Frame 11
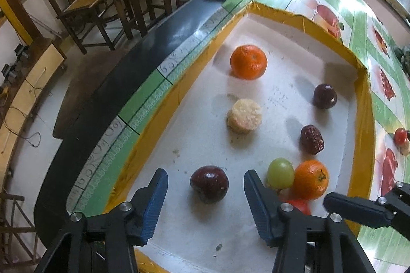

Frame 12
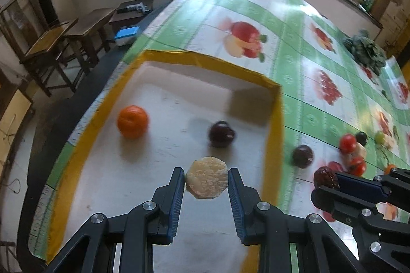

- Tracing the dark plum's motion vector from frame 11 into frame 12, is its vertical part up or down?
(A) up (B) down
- A
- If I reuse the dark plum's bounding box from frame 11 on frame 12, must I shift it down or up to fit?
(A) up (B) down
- A
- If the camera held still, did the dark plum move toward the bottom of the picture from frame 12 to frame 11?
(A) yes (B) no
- A
